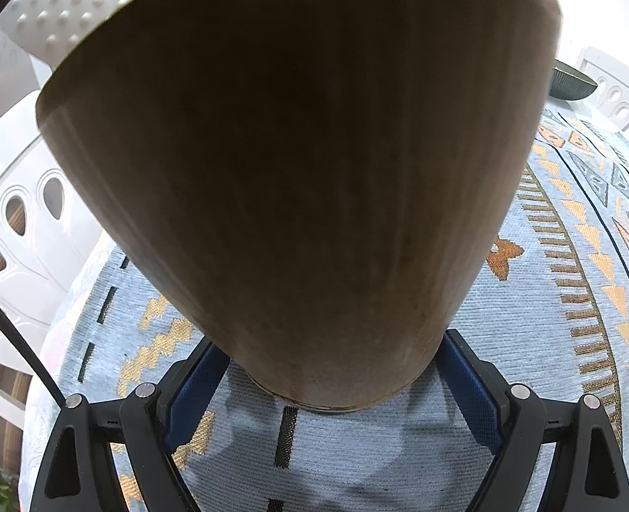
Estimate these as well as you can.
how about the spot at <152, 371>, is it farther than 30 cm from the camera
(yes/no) No
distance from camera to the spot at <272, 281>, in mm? 55 mm, roughly.
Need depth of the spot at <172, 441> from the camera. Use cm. Somewhere near 6.5 cm.
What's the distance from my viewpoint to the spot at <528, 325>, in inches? 4.4 in or so.
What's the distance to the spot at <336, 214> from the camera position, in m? Maybe 0.044 m.
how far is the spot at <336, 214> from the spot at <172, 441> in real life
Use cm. My estimate is 7.9 cm.
